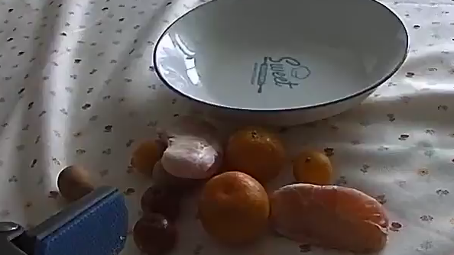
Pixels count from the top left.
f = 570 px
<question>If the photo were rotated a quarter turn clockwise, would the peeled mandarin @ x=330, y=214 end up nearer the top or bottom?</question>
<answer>bottom</answer>
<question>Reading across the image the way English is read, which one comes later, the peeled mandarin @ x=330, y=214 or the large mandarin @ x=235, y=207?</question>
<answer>the peeled mandarin</answer>
